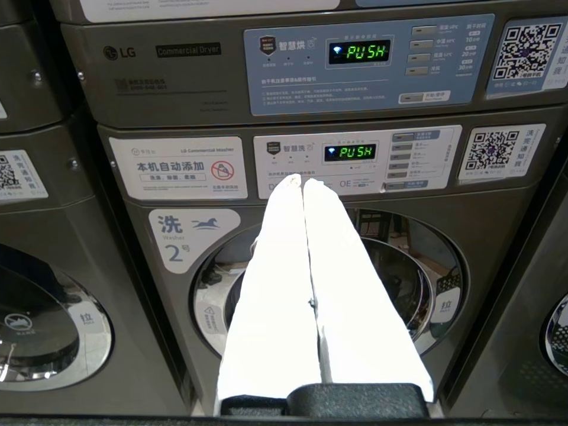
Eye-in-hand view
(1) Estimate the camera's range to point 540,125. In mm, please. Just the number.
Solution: 544
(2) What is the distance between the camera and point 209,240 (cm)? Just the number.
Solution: 64.6
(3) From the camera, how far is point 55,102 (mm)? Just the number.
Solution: 526
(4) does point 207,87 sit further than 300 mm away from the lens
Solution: yes
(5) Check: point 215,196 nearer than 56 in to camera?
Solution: yes
